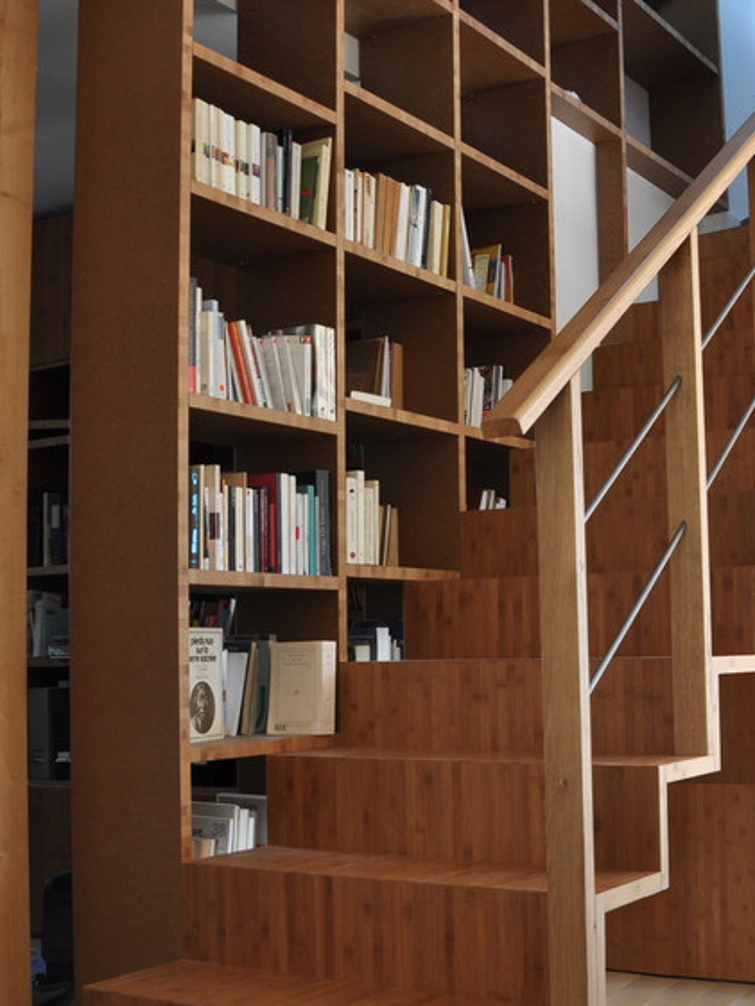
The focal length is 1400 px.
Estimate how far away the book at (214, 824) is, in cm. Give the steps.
Endpoints: (214, 802), (214, 855)
Actual size ≈ 12.7 cm
Apparent size = 855 - 802 = 53 px
Distance = focal length × actual size / apparent size = 1400 × 12.7 / 53 = 335.5 cm
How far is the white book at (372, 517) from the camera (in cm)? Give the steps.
Endpoints: (372, 479), (372, 565)
Actual size ≈ 23.6 cm
Apparent size = 565 - 479 = 86 px
Distance = focal length × actual size / apparent size = 1400 × 23.6 / 86 = 384.2 cm
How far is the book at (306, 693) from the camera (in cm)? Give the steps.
Endpoints: (302, 641), (302, 735)
Actual size ≈ 22.7 cm
Apparent size = 735 - 641 = 94 px
Distance = focal length × actual size / apparent size = 1400 × 22.7 / 94 = 338.1 cm
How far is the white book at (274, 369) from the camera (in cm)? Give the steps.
Endpoints: (266, 336), (280, 410)
Actual size ≈ 18.5 cm
Apparent size = √((280 - 266)² + (410 - 336)²) = 75 px
Distance = focal length × actual size / apparent size = 1400 × 18.5 / 75 = 345.3 cm
